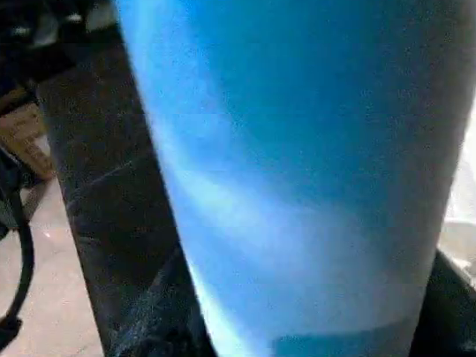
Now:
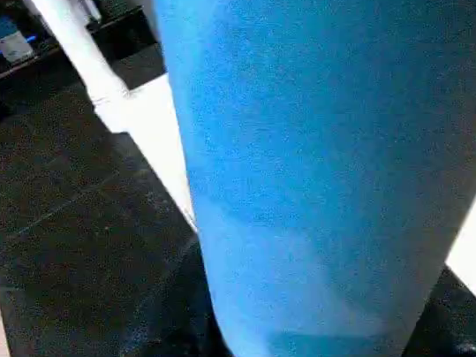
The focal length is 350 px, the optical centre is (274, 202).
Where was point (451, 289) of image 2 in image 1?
on the gripper
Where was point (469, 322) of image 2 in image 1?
on the gripper
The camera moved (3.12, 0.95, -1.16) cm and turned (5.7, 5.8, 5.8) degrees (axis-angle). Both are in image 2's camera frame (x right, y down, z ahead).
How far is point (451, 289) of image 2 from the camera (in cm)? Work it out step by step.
Match in image 1: it moves with the camera, so can't triangulate
Depth by eye ~ 7.4 cm
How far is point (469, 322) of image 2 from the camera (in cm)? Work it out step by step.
Match in image 1: it moves with the camera, so can't triangulate
Depth by eye ~ 6.7 cm
